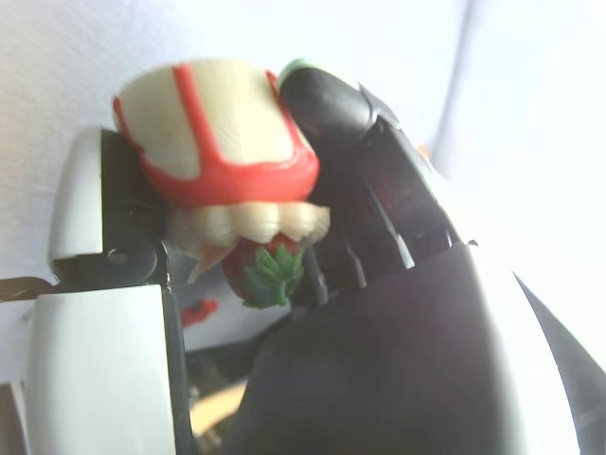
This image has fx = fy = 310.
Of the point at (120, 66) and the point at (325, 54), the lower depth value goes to the point at (120, 66).
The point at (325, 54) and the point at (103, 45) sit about 14 cm from each other.
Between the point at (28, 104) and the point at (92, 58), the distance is 4 cm.
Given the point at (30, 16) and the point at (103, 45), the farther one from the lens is the point at (103, 45).
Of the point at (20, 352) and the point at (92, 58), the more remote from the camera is the point at (20, 352).
